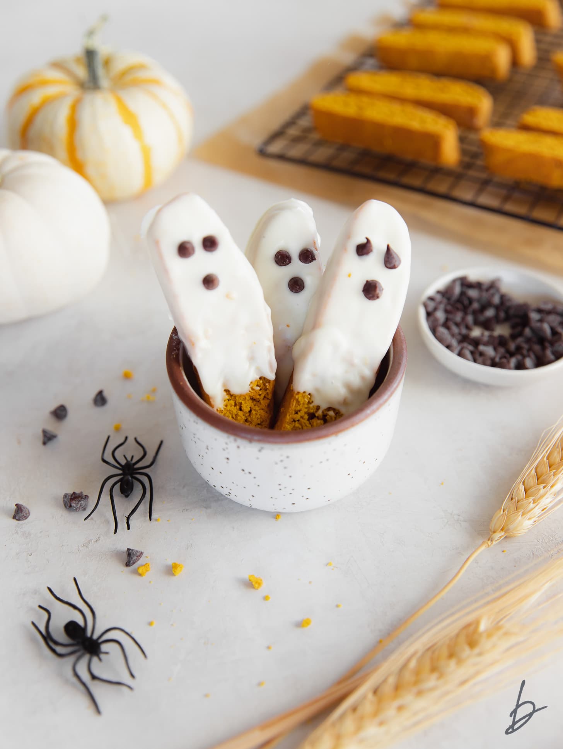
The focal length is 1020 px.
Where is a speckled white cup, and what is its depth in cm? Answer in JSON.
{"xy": [285, 453], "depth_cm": 36.3}
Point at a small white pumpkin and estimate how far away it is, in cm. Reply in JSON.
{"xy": [103, 119], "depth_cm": 56.4}
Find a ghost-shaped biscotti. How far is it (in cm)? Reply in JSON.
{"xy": [214, 308], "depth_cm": 36.7}
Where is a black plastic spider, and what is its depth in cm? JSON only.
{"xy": [84, 642], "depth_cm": 37.0}
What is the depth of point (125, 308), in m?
0.531
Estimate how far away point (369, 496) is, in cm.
42.4
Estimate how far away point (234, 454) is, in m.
0.370
